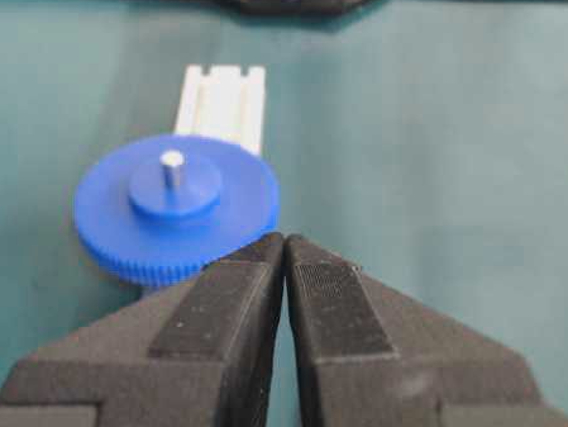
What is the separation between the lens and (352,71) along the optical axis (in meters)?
0.722

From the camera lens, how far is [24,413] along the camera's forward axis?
3.41 inches

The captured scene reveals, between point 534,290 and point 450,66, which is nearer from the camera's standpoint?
point 534,290

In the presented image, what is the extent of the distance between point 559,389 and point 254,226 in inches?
7.93

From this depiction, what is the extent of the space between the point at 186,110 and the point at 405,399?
58.2 cm

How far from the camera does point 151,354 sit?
9.9 centimetres

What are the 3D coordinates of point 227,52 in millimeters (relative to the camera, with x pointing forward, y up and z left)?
(747, 148, 53)

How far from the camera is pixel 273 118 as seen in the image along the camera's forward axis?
663mm

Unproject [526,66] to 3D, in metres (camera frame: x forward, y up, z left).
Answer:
(0.733, 0.135, -0.223)

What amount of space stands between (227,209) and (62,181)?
0.167 meters

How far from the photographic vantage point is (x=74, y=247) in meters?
0.545

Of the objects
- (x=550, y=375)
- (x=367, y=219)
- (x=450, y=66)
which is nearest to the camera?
(x=550, y=375)

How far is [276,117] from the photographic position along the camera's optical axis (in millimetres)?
665

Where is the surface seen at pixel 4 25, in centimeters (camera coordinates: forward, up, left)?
(78.2, 18.0, 26.9)

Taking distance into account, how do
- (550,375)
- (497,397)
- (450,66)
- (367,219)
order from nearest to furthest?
1. (497,397)
2. (550,375)
3. (367,219)
4. (450,66)

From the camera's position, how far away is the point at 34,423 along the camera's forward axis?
8.6 cm

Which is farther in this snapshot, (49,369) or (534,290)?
(534,290)

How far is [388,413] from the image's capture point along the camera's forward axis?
89 millimetres

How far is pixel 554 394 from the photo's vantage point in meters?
0.454

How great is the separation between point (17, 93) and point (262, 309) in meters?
0.610

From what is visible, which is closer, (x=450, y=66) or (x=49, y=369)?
(x=49, y=369)

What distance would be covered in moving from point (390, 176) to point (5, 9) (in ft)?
1.466
